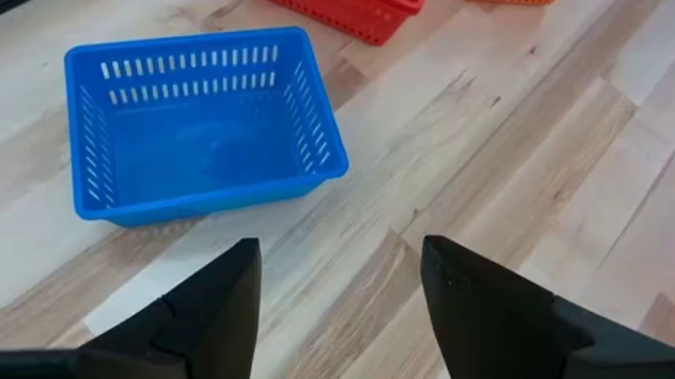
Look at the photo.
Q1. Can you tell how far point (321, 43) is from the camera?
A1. ~39.8 cm

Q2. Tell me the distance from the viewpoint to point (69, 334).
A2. ~26.5 cm

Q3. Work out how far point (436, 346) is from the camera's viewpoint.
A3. ~31.4 cm

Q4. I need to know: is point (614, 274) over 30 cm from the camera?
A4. yes

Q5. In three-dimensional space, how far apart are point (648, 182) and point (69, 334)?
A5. ~45.6 cm

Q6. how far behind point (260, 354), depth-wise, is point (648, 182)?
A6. ~13.4 cm

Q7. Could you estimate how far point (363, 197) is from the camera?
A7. ~34.7 cm

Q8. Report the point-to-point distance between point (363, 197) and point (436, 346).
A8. ~11.1 cm

